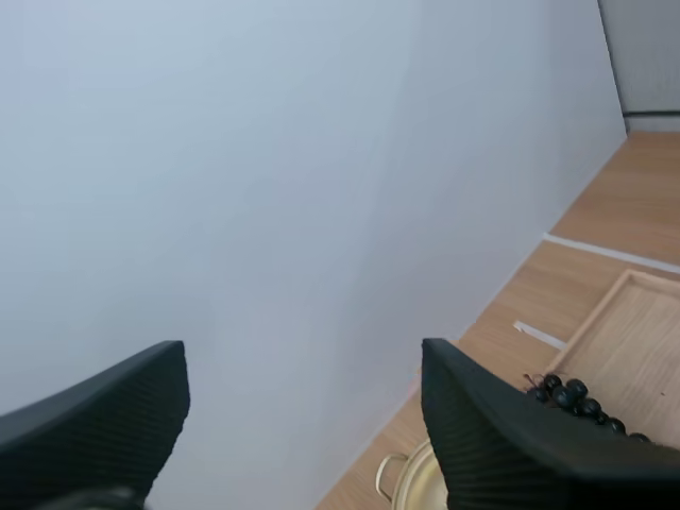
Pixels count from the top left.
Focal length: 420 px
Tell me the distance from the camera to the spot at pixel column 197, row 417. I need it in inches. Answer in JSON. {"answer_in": 17.7}
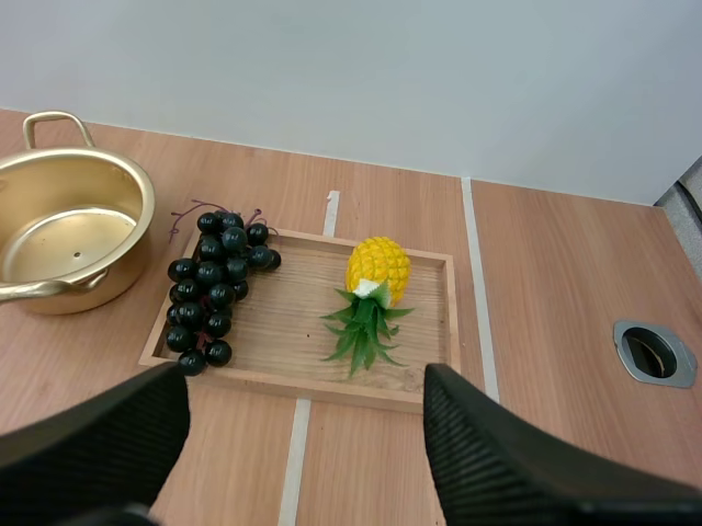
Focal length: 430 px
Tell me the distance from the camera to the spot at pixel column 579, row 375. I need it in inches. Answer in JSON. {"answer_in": 15.7}
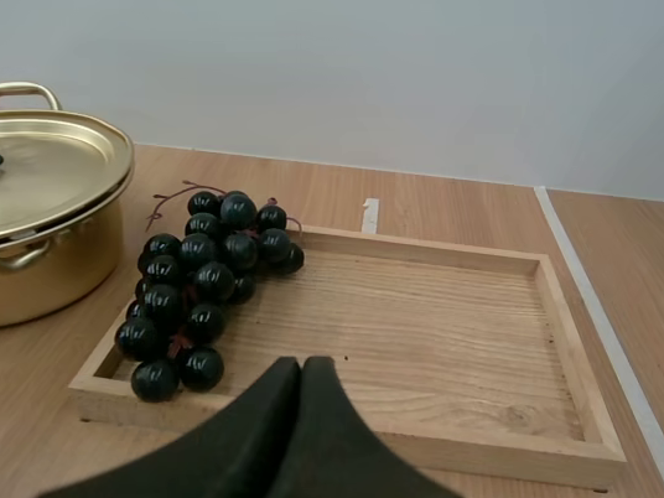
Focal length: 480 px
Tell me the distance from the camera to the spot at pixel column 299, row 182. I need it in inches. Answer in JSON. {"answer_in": 17.7}
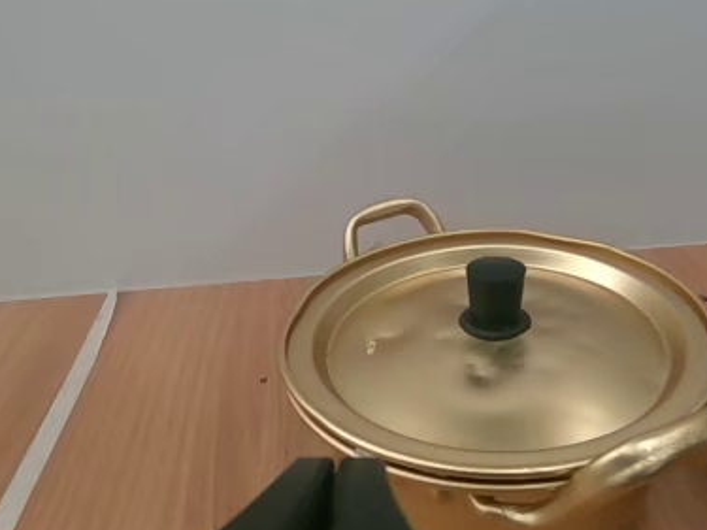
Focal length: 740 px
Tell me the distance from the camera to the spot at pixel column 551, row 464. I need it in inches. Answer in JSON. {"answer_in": 8.2}
